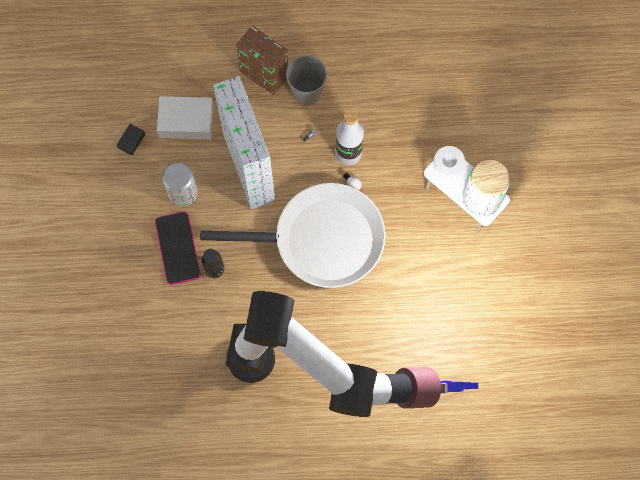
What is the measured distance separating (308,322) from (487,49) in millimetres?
772

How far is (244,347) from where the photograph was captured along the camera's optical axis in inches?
98.60

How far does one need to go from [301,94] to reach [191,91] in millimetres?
275

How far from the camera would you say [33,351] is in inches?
109.05

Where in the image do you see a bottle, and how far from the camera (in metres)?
[212, 263], 2.721 metres

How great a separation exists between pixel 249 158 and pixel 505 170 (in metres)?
0.528

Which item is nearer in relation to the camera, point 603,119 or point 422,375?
point 422,375

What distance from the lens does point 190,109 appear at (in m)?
2.873

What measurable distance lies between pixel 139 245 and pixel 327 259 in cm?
42.1

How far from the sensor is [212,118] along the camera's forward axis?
2.905 m

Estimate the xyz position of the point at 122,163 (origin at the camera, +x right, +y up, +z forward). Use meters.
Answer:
(-0.449, 0.174, 2.887)

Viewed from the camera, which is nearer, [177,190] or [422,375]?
[422,375]

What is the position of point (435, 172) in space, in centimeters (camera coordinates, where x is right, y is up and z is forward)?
(25.3, 14.8, 277.6)

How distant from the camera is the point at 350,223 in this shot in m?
2.845

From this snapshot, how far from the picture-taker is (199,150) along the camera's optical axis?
2.896 metres

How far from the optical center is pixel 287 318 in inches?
90.59

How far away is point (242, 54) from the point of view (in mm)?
2828

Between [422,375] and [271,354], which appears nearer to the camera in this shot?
[422,375]
